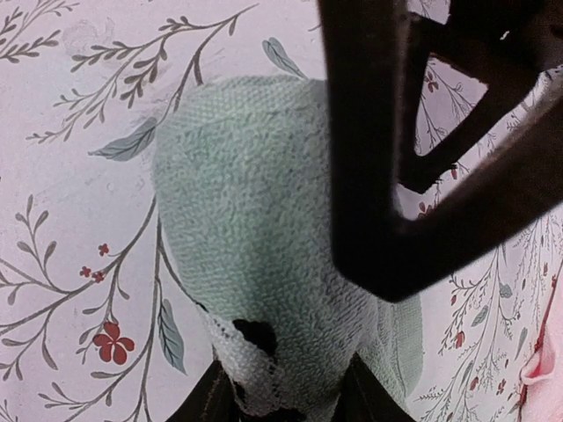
how far to the pale mint green towel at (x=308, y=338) from gripper tips in each direction
A rough figure will do. Answer in a sentence.
Relative to the gripper's fingertips, the pale mint green towel is positioned 4 mm to the right, 34 mm up and 17 mm back.

